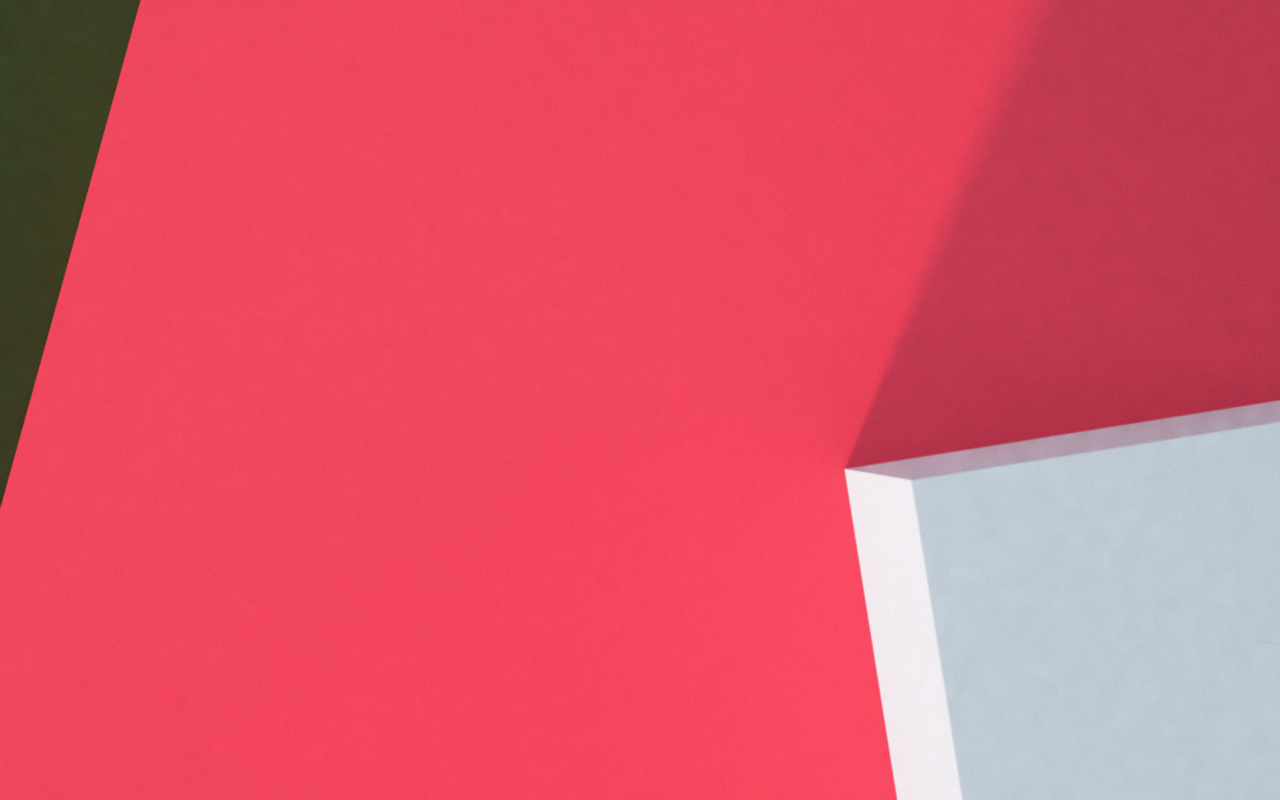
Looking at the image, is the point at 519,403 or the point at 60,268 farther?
the point at 60,268

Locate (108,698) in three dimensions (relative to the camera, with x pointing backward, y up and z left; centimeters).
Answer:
(-19.1, -2.7, 4.9)

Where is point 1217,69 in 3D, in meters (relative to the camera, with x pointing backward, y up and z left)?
(-0.192, 0.030, -0.053)

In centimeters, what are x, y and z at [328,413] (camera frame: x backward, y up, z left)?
(-19.2, -0.1, 2.9)

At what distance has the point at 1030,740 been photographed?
0.474 feet

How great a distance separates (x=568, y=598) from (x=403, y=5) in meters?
0.056

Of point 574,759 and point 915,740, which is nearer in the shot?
point 915,740

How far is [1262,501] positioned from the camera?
0.145m

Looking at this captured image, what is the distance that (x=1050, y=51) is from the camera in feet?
0.631

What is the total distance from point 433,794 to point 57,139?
10.07 inches

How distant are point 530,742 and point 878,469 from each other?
0.042 metres

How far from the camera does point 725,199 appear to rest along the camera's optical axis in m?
0.192

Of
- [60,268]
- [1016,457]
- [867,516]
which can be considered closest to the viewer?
[1016,457]

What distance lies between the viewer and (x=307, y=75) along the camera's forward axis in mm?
192

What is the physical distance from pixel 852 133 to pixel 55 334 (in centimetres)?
7.5

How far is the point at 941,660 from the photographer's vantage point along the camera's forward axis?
145 millimetres

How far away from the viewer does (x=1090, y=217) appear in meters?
0.192

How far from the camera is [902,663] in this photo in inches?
6.64

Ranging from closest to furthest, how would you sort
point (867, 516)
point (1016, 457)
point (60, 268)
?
1. point (1016, 457)
2. point (867, 516)
3. point (60, 268)

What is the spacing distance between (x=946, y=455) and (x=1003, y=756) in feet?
0.148

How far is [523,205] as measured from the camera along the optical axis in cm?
19.2

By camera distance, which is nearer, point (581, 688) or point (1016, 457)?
point (1016, 457)
